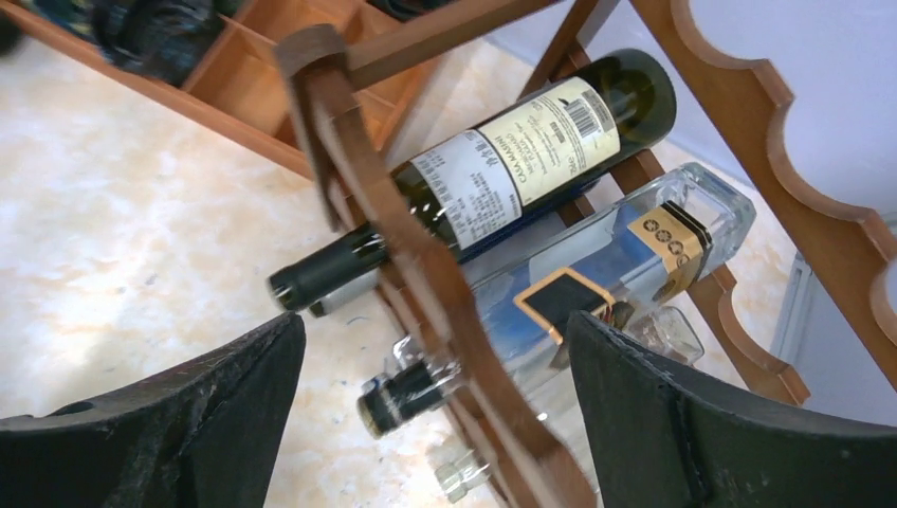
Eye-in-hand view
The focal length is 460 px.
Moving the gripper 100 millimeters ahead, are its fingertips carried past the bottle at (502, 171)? No
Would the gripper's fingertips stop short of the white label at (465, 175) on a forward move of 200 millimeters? No
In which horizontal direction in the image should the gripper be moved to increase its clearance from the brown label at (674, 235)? left
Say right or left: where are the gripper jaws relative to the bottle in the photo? left
